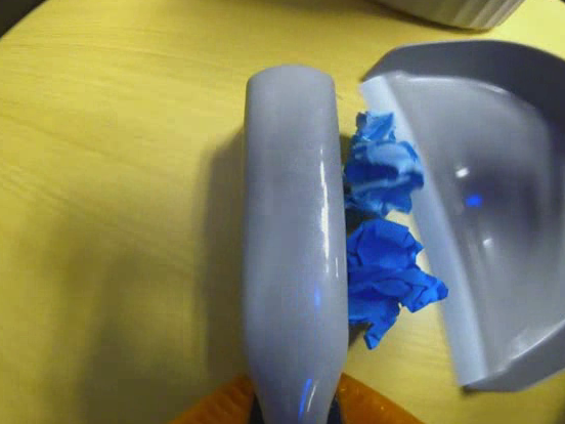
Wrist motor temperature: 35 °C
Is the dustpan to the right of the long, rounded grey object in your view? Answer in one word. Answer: Yes
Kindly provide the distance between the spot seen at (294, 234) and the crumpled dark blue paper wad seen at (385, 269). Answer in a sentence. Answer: The estimated distance from the crumpled dark blue paper wad seen at (385, 269) to the spot seen at (294, 234) is 41mm.
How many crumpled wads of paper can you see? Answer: You can see two crumpled wads of paper.
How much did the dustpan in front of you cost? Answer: I can't tell from the photo how much the dustpan cost.
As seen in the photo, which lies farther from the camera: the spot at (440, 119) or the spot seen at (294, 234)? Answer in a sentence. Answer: Comparing the spot seen at (294, 234) and the spot at (440, 119), the more distant object is the spot at (440, 119).
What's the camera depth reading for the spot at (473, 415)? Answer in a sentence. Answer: As far as I can tell, the spot at (473, 415) is 132mm from the camera.
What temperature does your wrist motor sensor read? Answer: My wrist motor sensor reads 35 °C.
